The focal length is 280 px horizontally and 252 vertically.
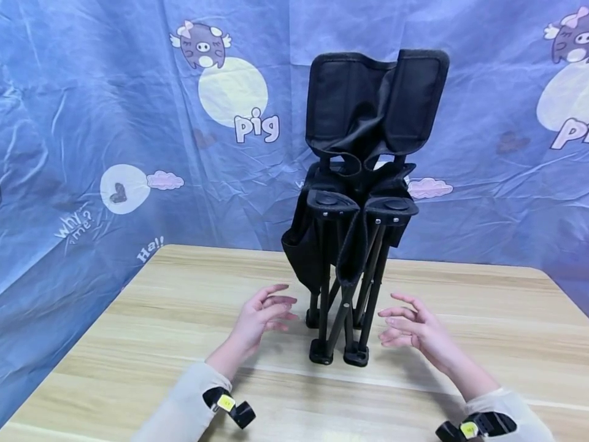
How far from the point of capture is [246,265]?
73.1 centimetres

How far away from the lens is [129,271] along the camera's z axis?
0.709 metres

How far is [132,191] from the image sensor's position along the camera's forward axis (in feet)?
2.173

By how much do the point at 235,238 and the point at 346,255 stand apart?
0.501 metres

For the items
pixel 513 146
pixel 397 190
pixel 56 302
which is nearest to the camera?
pixel 397 190

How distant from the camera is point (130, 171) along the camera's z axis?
646 millimetres

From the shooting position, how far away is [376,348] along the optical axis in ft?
1.764

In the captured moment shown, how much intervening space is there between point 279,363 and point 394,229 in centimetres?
33.8

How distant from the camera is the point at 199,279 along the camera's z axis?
2.252 ft

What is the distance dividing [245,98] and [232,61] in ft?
0.237

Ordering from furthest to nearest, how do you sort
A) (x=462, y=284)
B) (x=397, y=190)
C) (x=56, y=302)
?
(x=462, y=284) > (x=56, y=302) > (x=397, y=190)

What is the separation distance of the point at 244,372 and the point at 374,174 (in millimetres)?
424

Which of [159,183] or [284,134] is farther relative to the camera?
[159,183]

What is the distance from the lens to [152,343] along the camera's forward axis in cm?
53.4

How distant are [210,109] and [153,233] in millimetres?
416

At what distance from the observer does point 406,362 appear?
0.517 m

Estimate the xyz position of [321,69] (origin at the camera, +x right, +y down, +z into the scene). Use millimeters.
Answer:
(30, -193, 328)

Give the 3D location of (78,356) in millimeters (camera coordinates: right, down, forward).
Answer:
(-399, 279, 500)

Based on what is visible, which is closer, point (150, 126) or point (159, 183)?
point (150, 126)

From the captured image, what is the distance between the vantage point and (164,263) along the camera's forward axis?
0.731 m

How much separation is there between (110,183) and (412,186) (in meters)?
0.673

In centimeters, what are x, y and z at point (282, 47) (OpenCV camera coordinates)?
(-2.2, -34.5, 50.9)

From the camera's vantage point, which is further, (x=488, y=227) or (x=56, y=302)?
(x=488, y=227)
